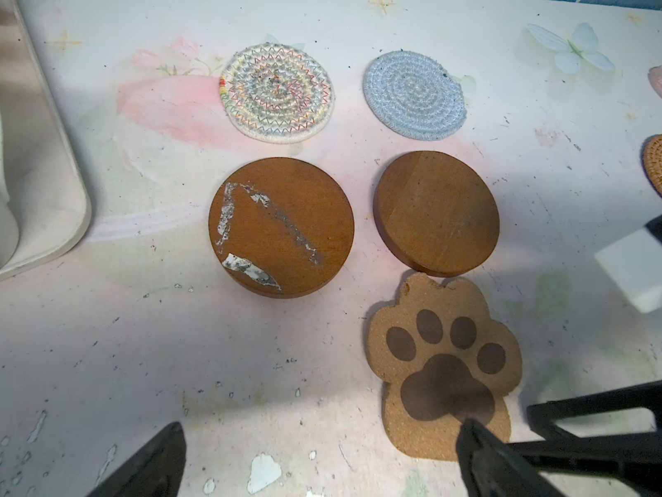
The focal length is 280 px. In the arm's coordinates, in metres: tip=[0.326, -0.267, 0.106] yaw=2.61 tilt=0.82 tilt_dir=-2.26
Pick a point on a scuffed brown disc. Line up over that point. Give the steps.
Scuffed brown disc: at (281, 224)
Going straight down, the gripper lands at: (295, 405)
Error right in the image ≈ -0.013 m
Error up in the image ≈ 0.117 m
Image right, in the arm's axes = (cos(yaw), sin(yaw)) = (cos(2.61), sin(2.61)) = (-0.862, 0.507)
Image up, in the arm's axes = (-sin(yaw), cos(yaw)) = (-0.507, -0.862)
Move = error right * image right + error up * image up = -0.013 * (-0.862, 0.507) + 0.117 * (-0.507, -0.862) = (-0.048, -0.107) m
Goal = tip + move = (0.326, -0.267) + (-0.048, -0.107) = (0.278, -0.374) m
Distance to move = sqrt((-0.048)^2 + (-0.107)^2) = 0.117 m
Lined up before moving (within 0.02 m)? 0.117 >= 0.02, so no
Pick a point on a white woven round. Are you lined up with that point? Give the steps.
White woven round: at (277, 92)
Going straight down, the gripper lands at: (295, 405)
Error right in the image ≈ -0.022 m
Error up in the image ≈ 0.246 m
Image right, in the arm's axes = (cos(yaw), sin(yaw)) = (cos(2.61), sin(2.61)) = (-0.862, 0.507)
Image up, in the arm's axes = (-sin(yaw), cos(yaw)) = (-0.507, -0.862)
Move = error right * image right + error up * image up = -0.022 * (-0.862, 0.507) + 0.246 * (-0.507, -0.862) = (-0.106, -0.223) m
Goal = tip + move = (0.326, -0.267) + (-0.106, -0.223) = (0.220, -0.490) m
Distance to move = sqrt((-0.106)^2 + (-0.223)^2) = 0.247 m
Lined up (within 0.02 m)? 0.247 >= 0.02, so no
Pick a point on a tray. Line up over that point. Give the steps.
Tray: at (77, 206)
Going straight down, the gripper lands at: (295, 405)
Error right in the image ≈ -0.157 m
Error up in the image ≈ 0.125 m
Image right, in the arm's axes = (cos(yaw), sin(yaw)) = (cos(2.61), sin(2.61)) = (-0.862, 0.507)
Image up, in the arm's axes = (-sin(yaw), cos(yaw)) = (-0.507, -0.862)
Move = error right * image right + error up * image up = -0.157 * (-0.862, 0.507) + 0.125 * (-0.507, -0.862) = (0.072, -0.187) m
Goal = tip + move = (0.326, -0.267) + (0.072, -0.187) = (0.398, -0.454) m
Distance to move = sqrt(0.072^2 + (-0.187)^2) = 0.200 m
Lined up before moving (within 0.02 m)? 0.200 >= 0.02, so no
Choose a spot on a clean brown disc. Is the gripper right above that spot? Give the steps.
Clean brown disc: at (437, 210)
Going straight down, the gripper lands at: (295, 405)
Error right in the image ≈ 0.115 m
Error up in the image ≈ 0.137 m
Image right, in the arm's axes = (cos(yaw), sin(yaw)) = (cos(2.61), sin(2.61)) = (-0.862, 0.507)
Image up, in the arm's axes = (-sin(yaw), cos(yaw)) = (-0.507, -0.862)
Move = error right * image right + error up * image up = 0.115 * (-0.862, 0.507) + 0.137 * (-0.507, -0.862) = (-0.169, -0.060) m
Goal = tip + move = (0.326, -0.267) + (-0.169, -0.060) = (0.157, -0.327) m
Distance to move = sqrt((-0.169)^2 + (-0.060)^2) = 0.179 m
Lined up (within 0.02 m)? 0.179 >= 0.02, so no
